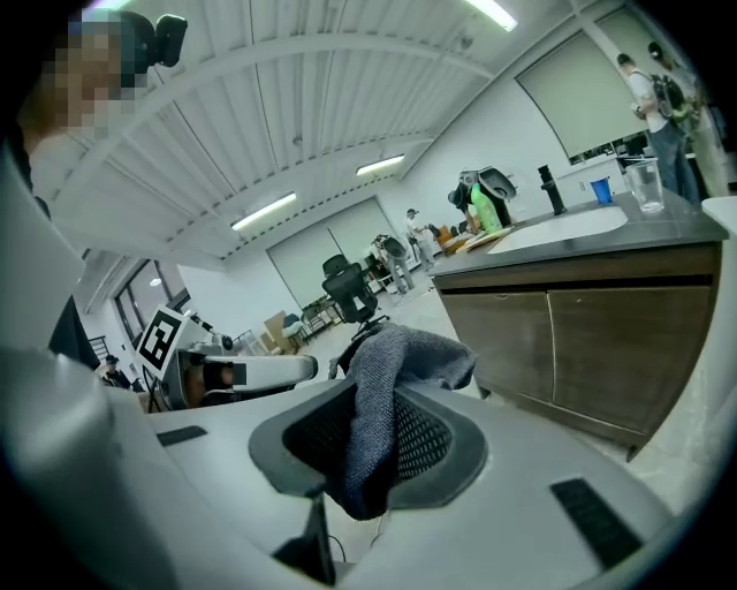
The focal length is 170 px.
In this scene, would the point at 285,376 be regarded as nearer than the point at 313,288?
Yes

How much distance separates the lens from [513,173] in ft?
7.574

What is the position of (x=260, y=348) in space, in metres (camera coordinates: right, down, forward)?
(-2.609, 1.310, 3.669)

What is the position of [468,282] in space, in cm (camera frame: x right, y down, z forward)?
(30.8, -3.4, 50.6)

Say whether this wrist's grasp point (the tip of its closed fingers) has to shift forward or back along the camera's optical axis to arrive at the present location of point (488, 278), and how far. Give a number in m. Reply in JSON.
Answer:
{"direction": "forward", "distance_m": 0.324}

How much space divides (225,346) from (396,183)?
5746mm

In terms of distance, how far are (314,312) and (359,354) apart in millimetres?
4359

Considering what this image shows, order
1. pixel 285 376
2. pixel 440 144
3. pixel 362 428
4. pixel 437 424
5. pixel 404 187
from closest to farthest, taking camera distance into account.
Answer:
1. pixel 437 424
2. pixel 362 428
3. pixel 285 376
4. pixel 440 144
5. pixel 404 187

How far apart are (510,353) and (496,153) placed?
3905 mm

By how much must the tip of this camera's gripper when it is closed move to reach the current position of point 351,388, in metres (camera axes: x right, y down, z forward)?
(-0.003, -0.001, -0.018)

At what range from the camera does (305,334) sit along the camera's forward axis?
3.965 m

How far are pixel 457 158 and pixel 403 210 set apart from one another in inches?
81.68

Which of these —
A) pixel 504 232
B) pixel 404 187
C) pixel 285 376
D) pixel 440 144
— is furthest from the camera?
pixel 404 187

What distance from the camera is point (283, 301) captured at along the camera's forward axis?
412.2cm

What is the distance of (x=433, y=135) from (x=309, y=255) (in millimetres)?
4161

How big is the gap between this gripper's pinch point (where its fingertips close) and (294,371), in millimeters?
79

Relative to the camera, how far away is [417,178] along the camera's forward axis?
14.047ft

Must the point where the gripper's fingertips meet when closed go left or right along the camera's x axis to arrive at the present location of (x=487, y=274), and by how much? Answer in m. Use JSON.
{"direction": "right", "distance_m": 0.332}

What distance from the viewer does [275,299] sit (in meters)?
4.049

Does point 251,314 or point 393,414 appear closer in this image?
point 393,414

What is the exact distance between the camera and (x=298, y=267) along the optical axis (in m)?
4.241

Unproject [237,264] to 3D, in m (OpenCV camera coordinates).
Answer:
(-3.269, -0.722, 3.679)

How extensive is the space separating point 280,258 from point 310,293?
117.0cm

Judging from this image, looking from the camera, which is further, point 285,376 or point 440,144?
point 440,144

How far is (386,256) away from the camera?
122.27 inches

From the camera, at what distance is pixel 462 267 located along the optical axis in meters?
0.508

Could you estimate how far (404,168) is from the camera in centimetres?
429.6
